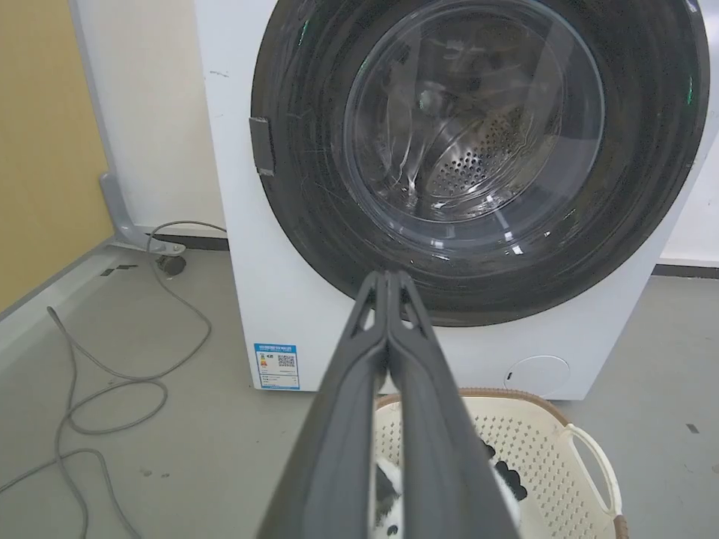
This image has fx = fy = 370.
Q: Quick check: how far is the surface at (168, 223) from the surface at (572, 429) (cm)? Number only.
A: 113.2
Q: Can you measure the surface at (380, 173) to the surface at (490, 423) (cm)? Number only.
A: 40.4
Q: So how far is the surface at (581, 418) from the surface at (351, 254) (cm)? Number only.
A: 55.3
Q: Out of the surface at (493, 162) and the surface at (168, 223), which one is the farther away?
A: surface at (168, 223)
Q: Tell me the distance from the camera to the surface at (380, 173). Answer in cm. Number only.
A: 49.5
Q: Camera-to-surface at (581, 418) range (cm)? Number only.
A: 65.6
